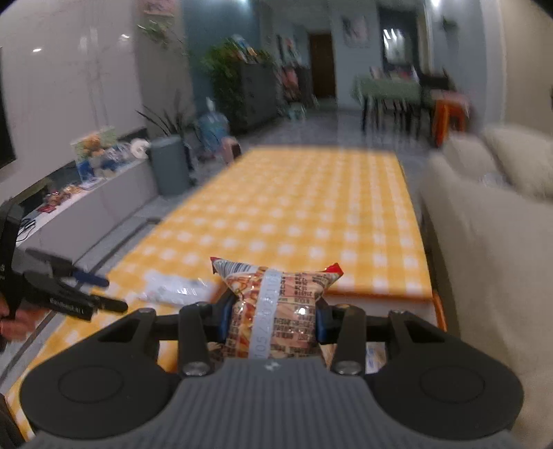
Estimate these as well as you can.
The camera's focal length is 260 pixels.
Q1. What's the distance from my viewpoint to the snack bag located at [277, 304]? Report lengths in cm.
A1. Close to 10.5 centimetres.

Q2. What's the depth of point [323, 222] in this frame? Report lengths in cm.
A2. That's 53.4 centimetres.

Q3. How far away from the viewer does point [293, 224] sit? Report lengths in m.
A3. Around 0.540 metres.

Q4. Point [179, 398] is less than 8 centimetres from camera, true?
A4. yes

